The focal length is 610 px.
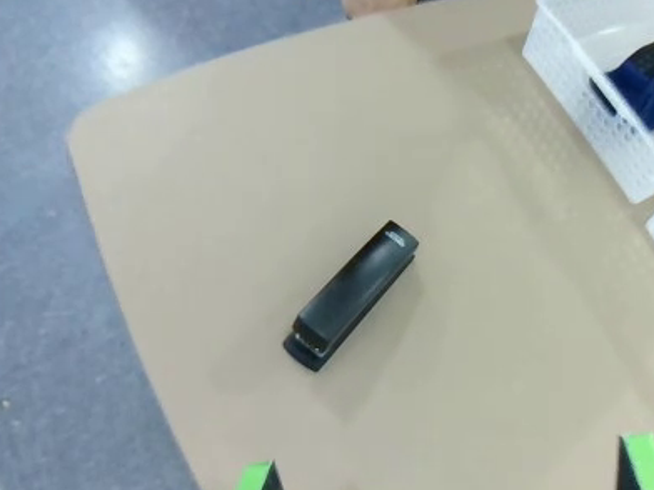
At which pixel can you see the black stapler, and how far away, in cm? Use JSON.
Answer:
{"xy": [351, 297], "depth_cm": 39.3}

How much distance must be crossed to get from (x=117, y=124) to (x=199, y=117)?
2.83 inches

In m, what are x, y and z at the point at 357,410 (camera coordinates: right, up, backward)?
(0.021, -0.117, -0.417)

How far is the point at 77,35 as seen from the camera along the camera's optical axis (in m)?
1.72

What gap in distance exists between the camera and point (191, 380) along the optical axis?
415 millimetres

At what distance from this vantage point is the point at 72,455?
1209mm

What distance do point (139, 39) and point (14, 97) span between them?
417 mm

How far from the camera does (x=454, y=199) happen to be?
19.49 inches

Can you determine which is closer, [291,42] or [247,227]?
[247,227]

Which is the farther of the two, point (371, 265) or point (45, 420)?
point (45, 420)

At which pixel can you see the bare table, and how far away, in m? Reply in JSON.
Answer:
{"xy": [556, 367], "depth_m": 0.441}

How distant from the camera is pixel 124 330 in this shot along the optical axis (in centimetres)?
134.3

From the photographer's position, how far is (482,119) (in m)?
0.53

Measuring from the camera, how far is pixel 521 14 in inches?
23.61

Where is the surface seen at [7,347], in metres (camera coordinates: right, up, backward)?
(-0.770, -0.228, -1.299)

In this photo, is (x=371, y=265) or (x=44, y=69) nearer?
(x=371, y=265)

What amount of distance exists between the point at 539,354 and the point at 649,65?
0.931ft

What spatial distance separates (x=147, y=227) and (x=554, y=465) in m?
0.36

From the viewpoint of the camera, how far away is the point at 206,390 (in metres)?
0.41
